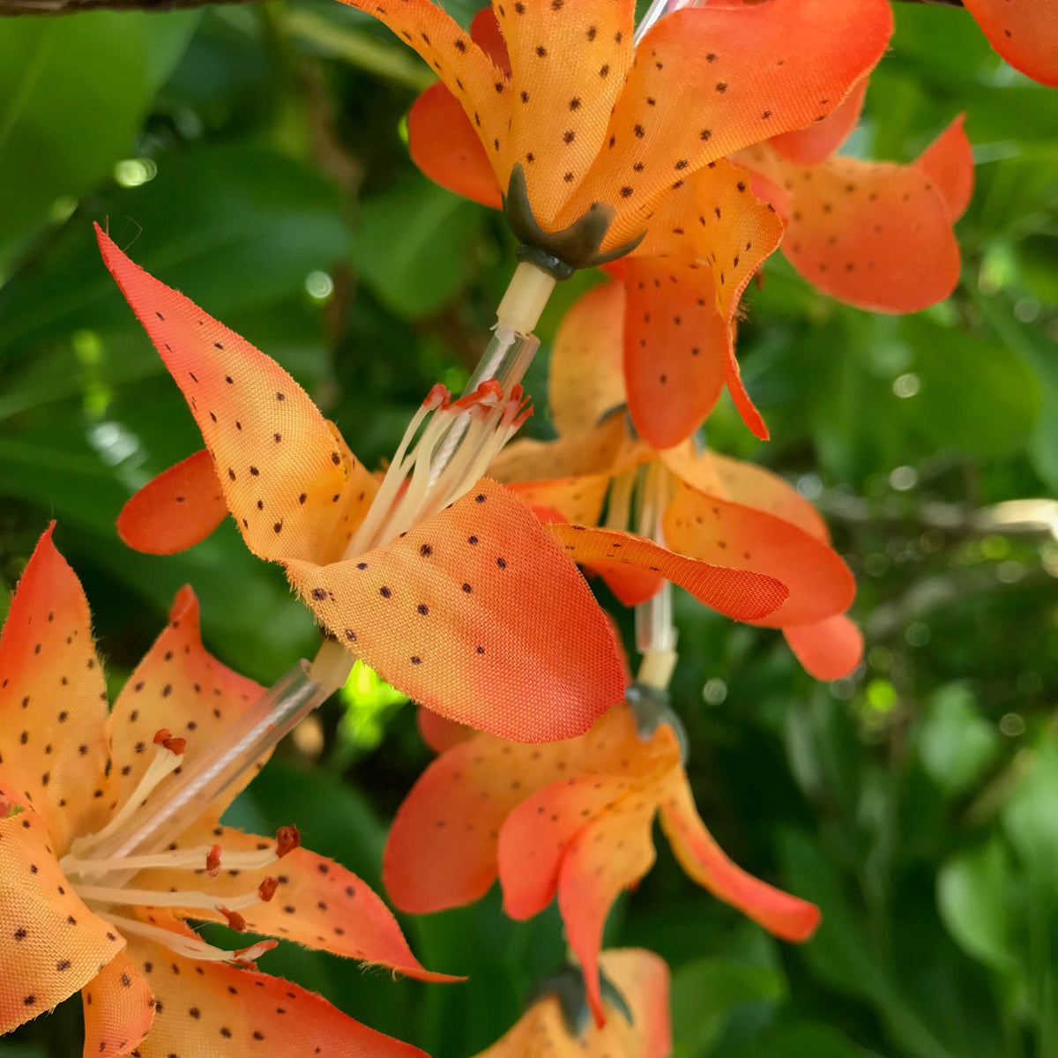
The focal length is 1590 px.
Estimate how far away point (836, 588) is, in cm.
25.5
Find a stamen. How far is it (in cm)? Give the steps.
Location: (187, 942)
Endpoints: (96, 913), (259, 957)
Apparent size = √((259 - 96)² + (957 - 913)²) = 169 px
Actual size ≈ 2.5 cm
Depth = focal length · actual size / apparent size = 1590 · 2.5 / 169 = 23.5 cm
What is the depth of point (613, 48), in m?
0.22
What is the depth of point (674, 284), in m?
0.25
